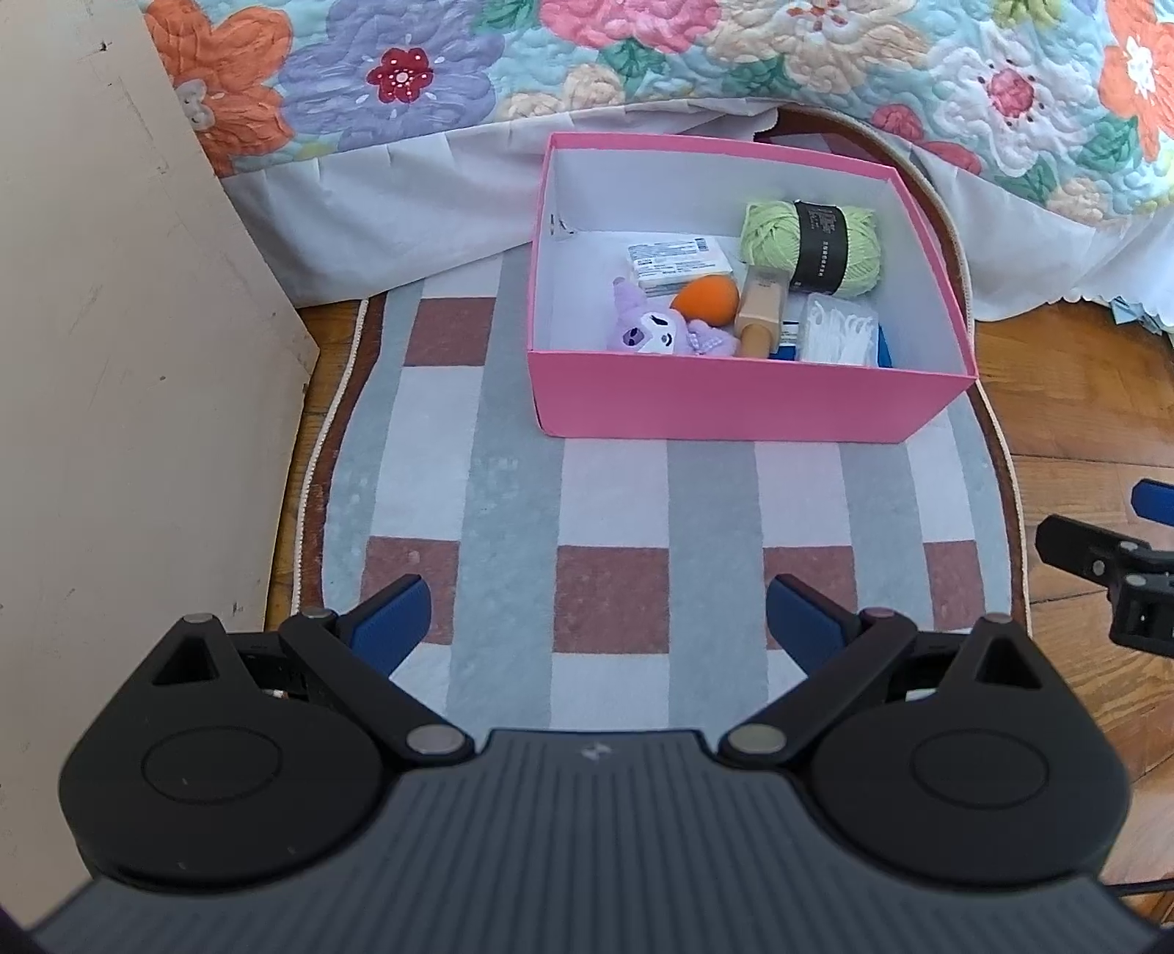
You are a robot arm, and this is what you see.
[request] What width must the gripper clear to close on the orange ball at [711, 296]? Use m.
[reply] Somewhere near 0.045 metres.
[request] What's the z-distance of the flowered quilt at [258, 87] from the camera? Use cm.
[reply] I'd say 25.0 centimetres.
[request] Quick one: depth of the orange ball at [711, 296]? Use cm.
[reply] I'd estimate 38.9 centimetres.
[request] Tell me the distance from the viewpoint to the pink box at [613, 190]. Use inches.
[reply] I'd estimate 16.1 inches.
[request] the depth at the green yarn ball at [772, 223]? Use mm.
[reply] Maybe 378 millimetres.
